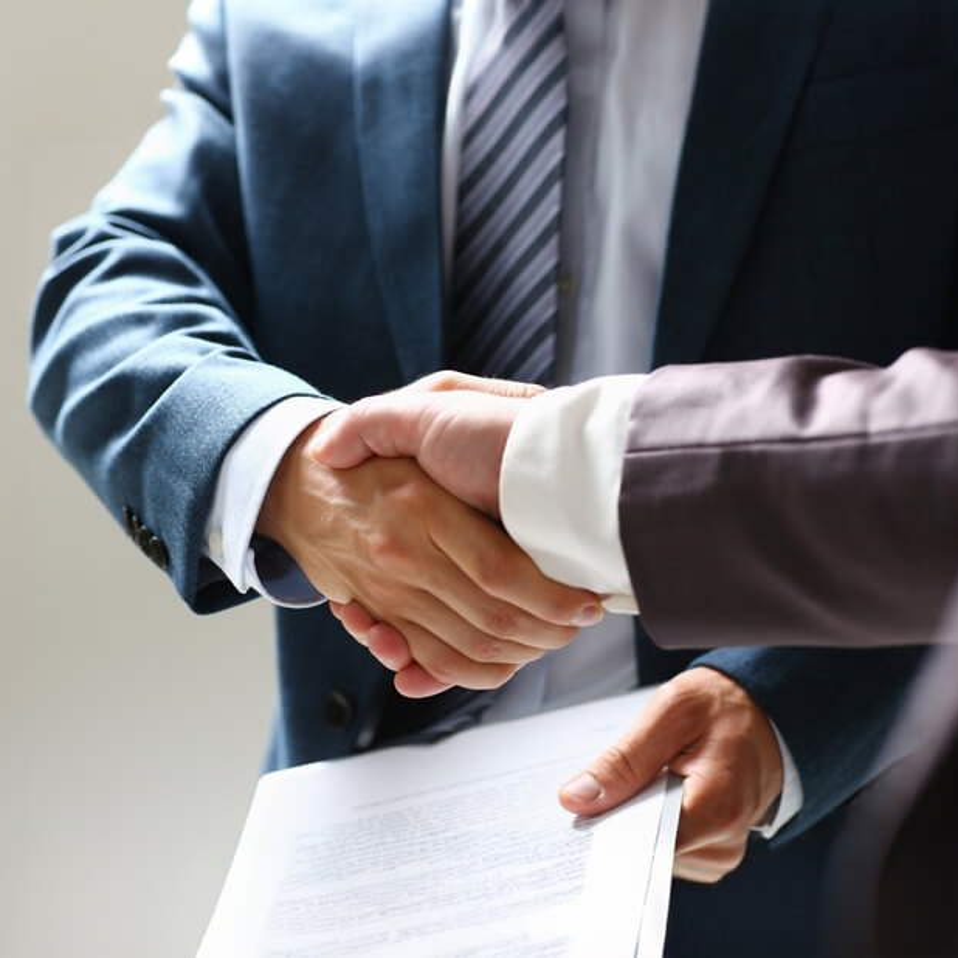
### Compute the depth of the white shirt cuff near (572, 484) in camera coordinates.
100.6 centimeters

